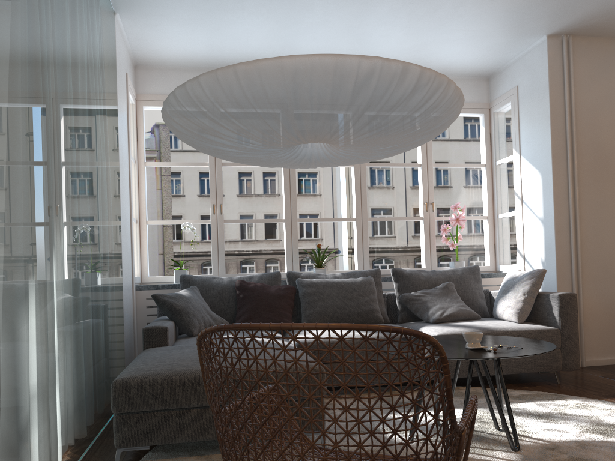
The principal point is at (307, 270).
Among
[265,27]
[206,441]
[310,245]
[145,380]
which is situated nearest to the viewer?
[145,380]

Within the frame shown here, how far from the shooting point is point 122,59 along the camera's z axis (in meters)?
4.15

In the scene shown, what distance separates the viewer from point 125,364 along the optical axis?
12.6ft

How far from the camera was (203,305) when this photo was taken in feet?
13.0

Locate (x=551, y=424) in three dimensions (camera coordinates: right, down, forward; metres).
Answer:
(1.27, 0.81, 2.77)

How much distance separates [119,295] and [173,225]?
195 ft

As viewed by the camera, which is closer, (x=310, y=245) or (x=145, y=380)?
(x=145, y=380)

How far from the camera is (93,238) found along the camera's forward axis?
9.59ft

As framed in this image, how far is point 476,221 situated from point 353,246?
12489mm

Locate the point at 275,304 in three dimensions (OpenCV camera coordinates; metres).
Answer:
(-0.24, 0.26, 4.11)

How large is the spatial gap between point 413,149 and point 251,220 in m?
51.8

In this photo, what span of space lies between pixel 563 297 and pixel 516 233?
1.30 m

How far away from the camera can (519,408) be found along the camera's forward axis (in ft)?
10.2

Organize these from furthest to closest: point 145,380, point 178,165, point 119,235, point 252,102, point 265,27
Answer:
point 178,165 → point 265,27 → point 119,235 → point 145,380 → point 252,102

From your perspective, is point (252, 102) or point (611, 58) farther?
point (611, 58)

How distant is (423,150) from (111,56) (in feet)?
9.77

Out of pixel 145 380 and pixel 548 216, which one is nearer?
pixel 145 380

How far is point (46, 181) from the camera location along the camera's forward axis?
2119 millimetres

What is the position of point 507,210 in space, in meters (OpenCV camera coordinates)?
(11.18, -3.36, 29.74)

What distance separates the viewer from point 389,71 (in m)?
2.02

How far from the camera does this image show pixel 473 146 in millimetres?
52512

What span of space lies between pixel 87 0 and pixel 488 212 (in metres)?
3.99

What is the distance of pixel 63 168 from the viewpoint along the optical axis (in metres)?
2.37
